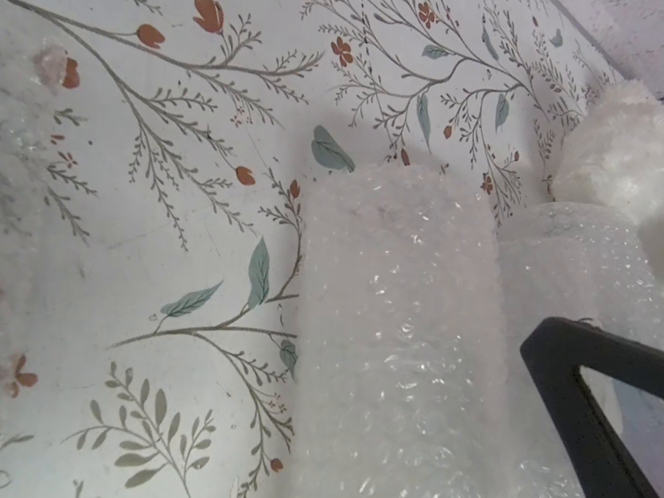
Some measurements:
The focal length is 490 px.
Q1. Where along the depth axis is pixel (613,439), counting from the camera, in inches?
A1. Roughly 5.9 in from the viewpoint.

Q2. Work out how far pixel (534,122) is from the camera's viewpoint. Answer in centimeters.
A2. Depth: 39.8 cm.

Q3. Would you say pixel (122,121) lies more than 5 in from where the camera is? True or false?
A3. true

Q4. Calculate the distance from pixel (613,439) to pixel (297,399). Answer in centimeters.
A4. The distance is about 10.8 cm.

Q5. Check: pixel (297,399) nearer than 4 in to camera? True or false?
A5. false

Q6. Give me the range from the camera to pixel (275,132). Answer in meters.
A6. Approximately 0.221 m.

